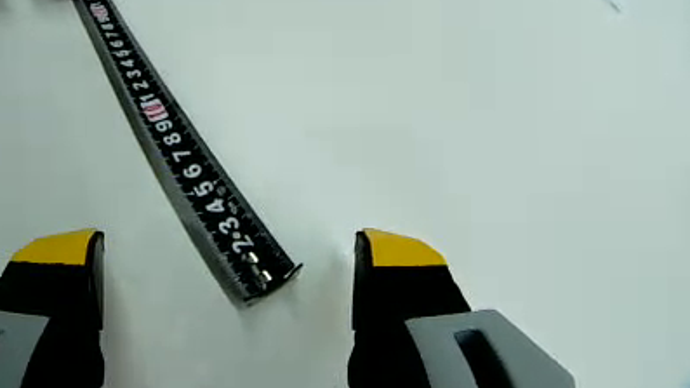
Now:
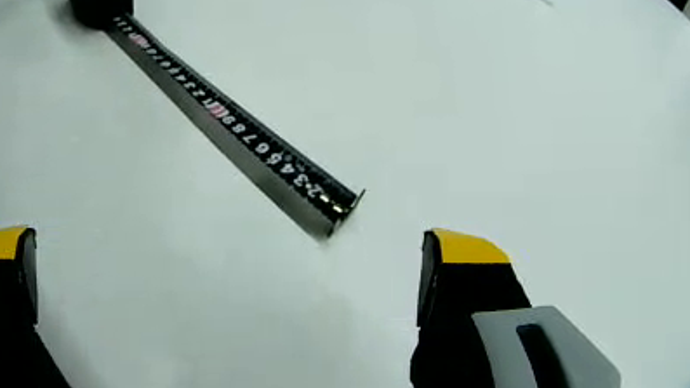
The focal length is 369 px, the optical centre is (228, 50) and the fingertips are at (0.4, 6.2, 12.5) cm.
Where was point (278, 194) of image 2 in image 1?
[201, 235]
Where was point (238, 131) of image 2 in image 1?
[171, 143]
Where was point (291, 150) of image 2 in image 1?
[226, 181]
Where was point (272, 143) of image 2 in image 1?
[206, 166]
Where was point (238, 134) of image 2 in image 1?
[169, 149]
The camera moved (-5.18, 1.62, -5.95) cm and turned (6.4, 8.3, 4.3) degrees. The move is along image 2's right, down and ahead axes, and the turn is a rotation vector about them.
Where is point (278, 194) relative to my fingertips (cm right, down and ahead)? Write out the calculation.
Match in image 1: (201, 235)
Lens distortion: significant, but it mostly cancels in the depth
Without the rotation = (201, 235) rotated by (-6.4, -8.3, -4.3) degrees = (160, 298)
Disparity in x = 160 - 278 = -118 px
Pixels from centre = 160 - 228 = -68 px
Depth = (focal length * move right - pixels from centre * move ahead) / disparity = (369 * (-5.18) - (-68) * (-5.95)) / (-118) = (-1911.42 - 404.6) / (-118) = -2316.02 / (-118) = 19.6 cm
Right of the camera: about 2.9 cm
Down from the camera: about 8.1 cm
From the fingertips = (right, down, depth) - fingertips = (2.9, 8.1, 19.6) - (0.4, 6.2, 12.5) = (2.5, 1.9, 7.1) cm
Between the fingers? no
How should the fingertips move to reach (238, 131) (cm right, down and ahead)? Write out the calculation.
Match in image 1: (171, 143)
Lens distortion: small
Without the rotation = (171, 143) rotated by (-6.4, -8.3, -4.3) degrees = (121, 199)
Disparity in x = 121 - 238 = -117 px
Pixels from centre = 121 - 228 = -107 px
Depth = (focal length * move right - pixels from centre * move ahead) / disparity = (369 * (-5.18) - (-107) * (-5.95)) / (-117) = (-1911.42 - 636.65) / (-117) = -2548.07 / (-117) = 21.8 cm
Right of the camera = (x - centre x) * depth / focal length = (238 - 228) * 21.8 / 369 = 0.6 cm
Down from the camera = (y - centre y) * depth / focal length = (131 - 50) * 21.8 / 369 = 4.8 cm
From the fingertips = (right, down, depth) - fingertips = (0.6, 4.8, 21.8) - (0.4, 6.2, 12.5) = (0.2, -1.4, 9.3) cm
Between the fingers? no
